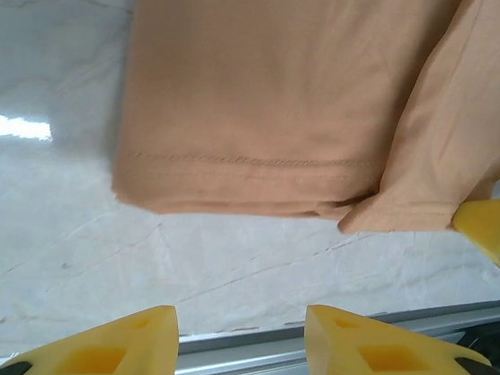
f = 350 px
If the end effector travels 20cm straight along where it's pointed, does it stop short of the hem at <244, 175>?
No.
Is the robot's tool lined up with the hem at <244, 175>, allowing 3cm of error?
Yes.
